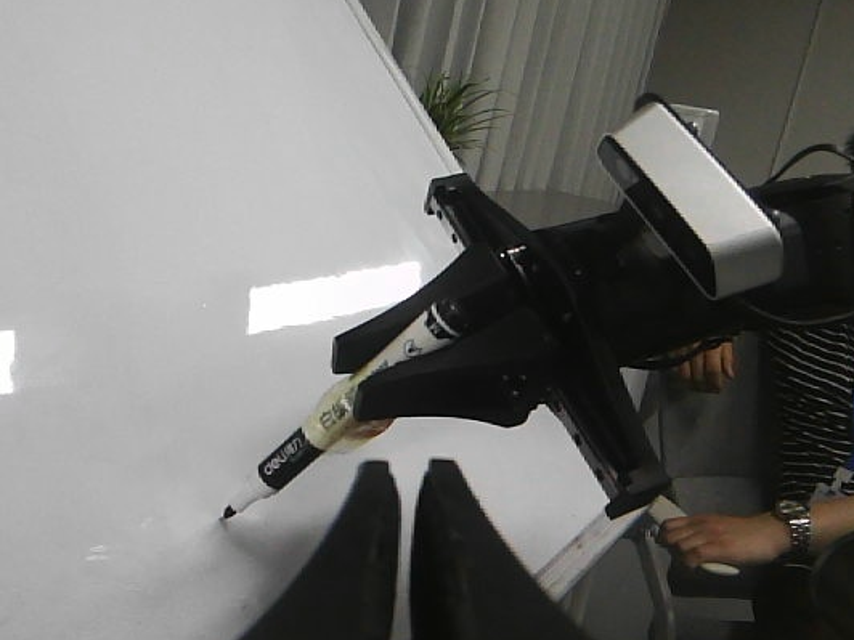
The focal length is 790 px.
Input: which way to nudge the arm for the marker at pixel [437, 328], left or right
Use a full sentence.
Output: Relative to the gripper, the marker at pixel [437, 328] is on the right.
Input: How far to the side of the end effector does the whiteboard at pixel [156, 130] lie? Use a full sentence.
Output: Measured left/right from the fingertips, the whiteboard sits 5.3 in left.
Input: 5.1 in forward along the gripper axis — would that still leave it short of the marker at pixel [437, 328]? Yes or no?
Output: yes
Input: How far should I advance the hand so its fingertips are level with the whiteboard? Use a full sentence.
Output: In the pointing direction, the distance still to close between the jaws and the whiteboard is 13.7 in.
